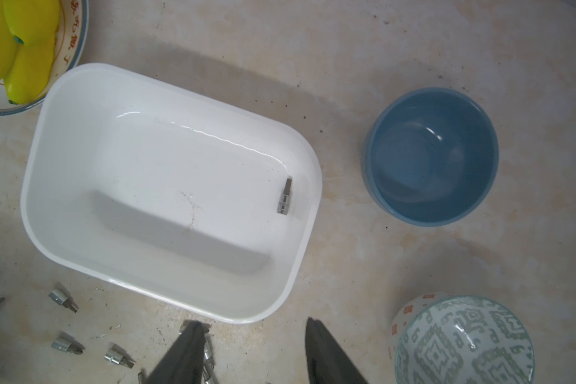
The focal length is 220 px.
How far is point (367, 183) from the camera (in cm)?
20.7
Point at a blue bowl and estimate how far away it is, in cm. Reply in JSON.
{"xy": [478, 179], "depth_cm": 20.6}
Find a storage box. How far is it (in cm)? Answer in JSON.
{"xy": [42, 152], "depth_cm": 18.7}
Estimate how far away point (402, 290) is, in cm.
24.8
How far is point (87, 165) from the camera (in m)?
0.234
